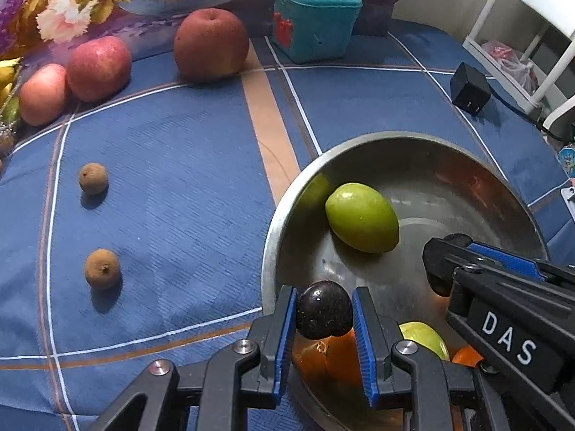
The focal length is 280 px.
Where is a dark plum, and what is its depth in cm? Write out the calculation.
Pixel: (324, 310)
Opposite edges: (324, 280), (324, 338)
Size in the image = 338 - 280 = 58 px
Physical size ≈ 2.5 cm
Distance from the camera = focal length * physical size / size in the image = 280 * 2.5 / 58 = 12.1 cm
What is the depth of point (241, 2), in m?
0.250
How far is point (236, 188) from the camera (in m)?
0.195
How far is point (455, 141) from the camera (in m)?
0.270
